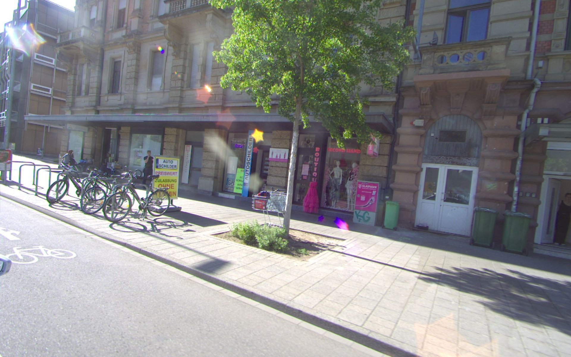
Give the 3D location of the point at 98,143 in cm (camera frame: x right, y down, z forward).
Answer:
(-1273, -280, 1984)

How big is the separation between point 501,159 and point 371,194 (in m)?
3.76

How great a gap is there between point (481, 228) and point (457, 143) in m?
2.70

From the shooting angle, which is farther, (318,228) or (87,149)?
(87,149)

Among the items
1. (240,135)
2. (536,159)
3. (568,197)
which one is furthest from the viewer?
(240,135)

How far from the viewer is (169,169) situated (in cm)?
899

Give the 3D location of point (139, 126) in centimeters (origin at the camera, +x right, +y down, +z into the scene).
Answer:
(-814, -319, 1617)

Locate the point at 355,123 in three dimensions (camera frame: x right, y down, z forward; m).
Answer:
(1.69, -1.49, 7.21)

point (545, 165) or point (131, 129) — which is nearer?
point (545, 165)

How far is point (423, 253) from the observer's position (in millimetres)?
6651

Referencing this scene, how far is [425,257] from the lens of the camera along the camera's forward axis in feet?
21.1

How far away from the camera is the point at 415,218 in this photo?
31.9 ft

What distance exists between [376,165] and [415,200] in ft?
5.63

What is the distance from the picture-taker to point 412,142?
31.8 feet

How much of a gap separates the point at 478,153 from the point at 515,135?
3.30 ft

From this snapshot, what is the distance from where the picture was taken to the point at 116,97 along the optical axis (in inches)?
736

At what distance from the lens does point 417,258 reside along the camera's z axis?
6181mm

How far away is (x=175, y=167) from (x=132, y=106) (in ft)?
35.3

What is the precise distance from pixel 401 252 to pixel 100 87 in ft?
69.9

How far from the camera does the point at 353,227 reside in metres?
9.28

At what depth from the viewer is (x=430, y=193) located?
9654mm

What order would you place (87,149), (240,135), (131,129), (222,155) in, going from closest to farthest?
(222,155), (240,135), (131,129), (87,149)

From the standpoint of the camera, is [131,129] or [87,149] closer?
[131,129]
